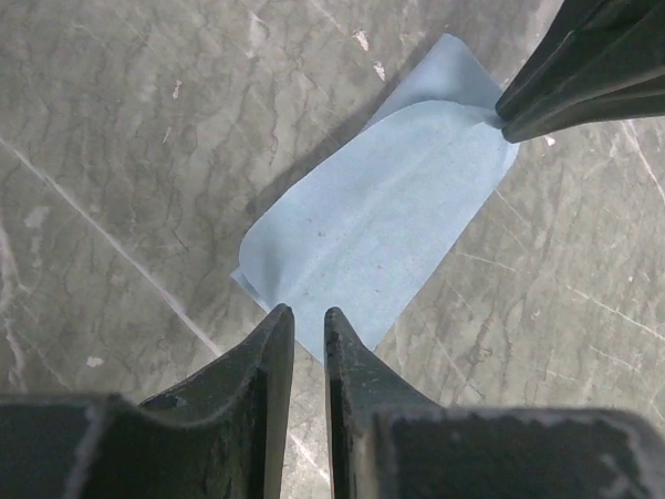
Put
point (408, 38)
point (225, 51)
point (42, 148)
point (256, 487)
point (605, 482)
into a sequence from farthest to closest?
point (408, 38)
point (225, 51)
point (42, 148)
point (256, 487)
point (605, 482)

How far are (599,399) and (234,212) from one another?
0.690ft

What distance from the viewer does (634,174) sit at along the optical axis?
25.4cm

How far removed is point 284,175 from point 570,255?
15.0 centimetres

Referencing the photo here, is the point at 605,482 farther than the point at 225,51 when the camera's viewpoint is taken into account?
No

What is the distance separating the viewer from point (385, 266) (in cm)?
20.6

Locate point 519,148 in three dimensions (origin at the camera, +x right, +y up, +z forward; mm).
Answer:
(89, 48, 229)

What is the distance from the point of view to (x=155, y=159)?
17.6cm

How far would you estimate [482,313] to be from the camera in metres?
0.224

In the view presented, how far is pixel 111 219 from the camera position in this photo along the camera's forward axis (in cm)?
17.1

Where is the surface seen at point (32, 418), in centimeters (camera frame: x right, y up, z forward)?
(-2.1, -1.2, 3.3)

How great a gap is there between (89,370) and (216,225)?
0.069m

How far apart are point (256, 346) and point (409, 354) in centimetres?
12.1

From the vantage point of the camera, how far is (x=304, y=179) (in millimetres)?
191

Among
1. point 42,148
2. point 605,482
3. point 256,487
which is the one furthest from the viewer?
point 42,148

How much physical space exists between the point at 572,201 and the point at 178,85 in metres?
0.192

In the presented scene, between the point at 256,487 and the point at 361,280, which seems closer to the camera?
the point at 256,487

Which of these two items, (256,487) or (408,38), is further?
(408,38)

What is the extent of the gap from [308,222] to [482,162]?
9.0 cm

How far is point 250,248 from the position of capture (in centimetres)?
18.6

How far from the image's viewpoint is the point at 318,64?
19.6 cm

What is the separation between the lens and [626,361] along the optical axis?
254 millimetres

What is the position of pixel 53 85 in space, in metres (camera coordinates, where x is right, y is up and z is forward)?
(-0.097, 0.057, 0.165)
